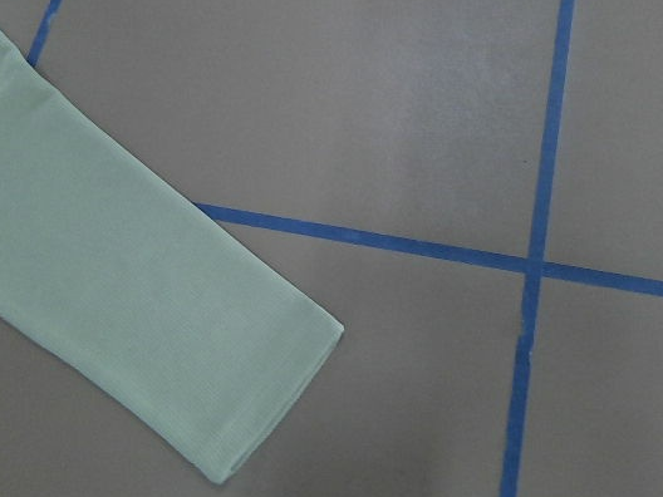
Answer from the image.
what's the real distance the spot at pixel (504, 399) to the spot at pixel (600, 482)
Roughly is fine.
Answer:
Best guess: 7cm.
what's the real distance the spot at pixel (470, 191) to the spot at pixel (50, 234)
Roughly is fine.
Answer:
Best guess: 30cm.
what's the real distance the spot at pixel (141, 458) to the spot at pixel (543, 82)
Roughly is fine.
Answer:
Best guess: 37cm.
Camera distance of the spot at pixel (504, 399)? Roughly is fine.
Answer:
The camera is 36cm from the spot at pixel (504, 399).
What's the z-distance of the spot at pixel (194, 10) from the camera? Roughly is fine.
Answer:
Somewhere near 46cm.
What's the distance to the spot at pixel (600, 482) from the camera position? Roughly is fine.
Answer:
Around 34cm.
